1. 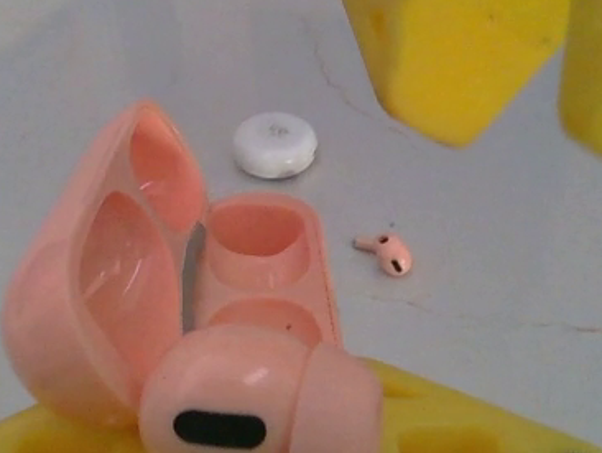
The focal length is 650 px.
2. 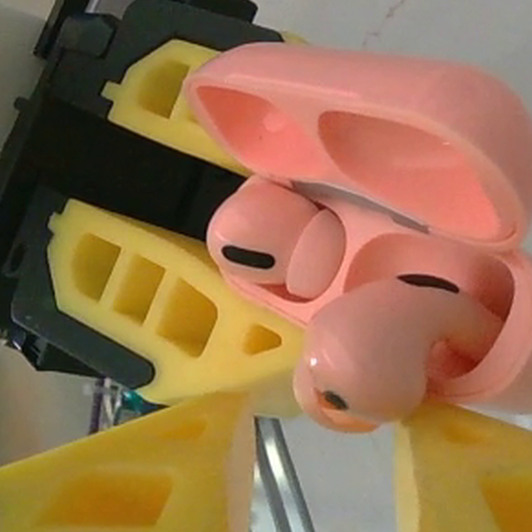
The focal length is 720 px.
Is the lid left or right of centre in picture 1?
left
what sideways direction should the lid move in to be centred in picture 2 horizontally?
left
